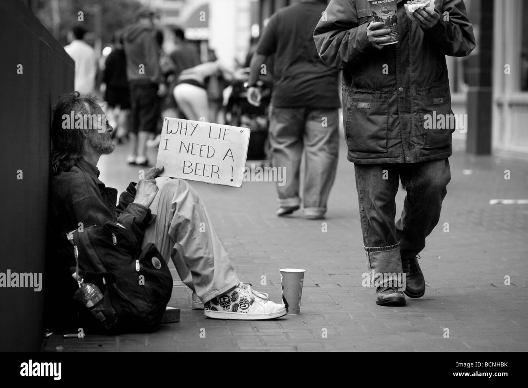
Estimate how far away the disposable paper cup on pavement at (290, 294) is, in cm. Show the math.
Opposite edges: (292, 268), (292, 314)
True span ≈ 24.3 cm
Span in the image = 314 − 268 = 46 px
Focal length ≈ 880 px
Distance from the camera = focal length × true span ÷ span in the image = 880 × 24.3 ÷ 46 = 464.9 cm
